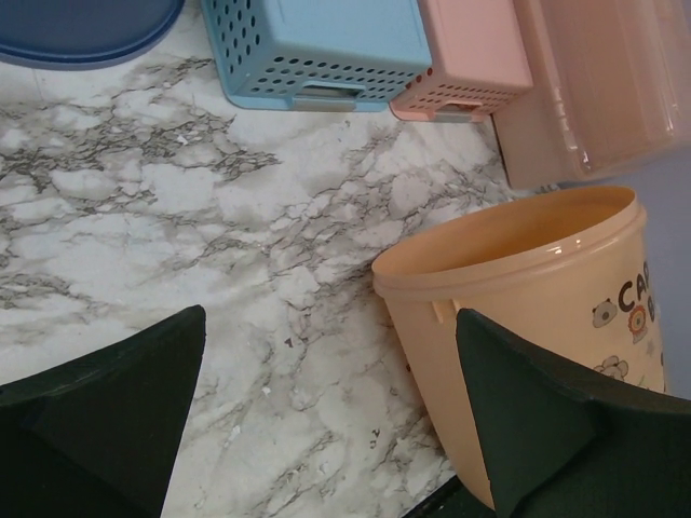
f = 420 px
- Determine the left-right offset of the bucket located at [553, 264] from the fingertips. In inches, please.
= right 5.4
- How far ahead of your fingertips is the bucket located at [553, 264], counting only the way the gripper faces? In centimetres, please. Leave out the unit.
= 9.2
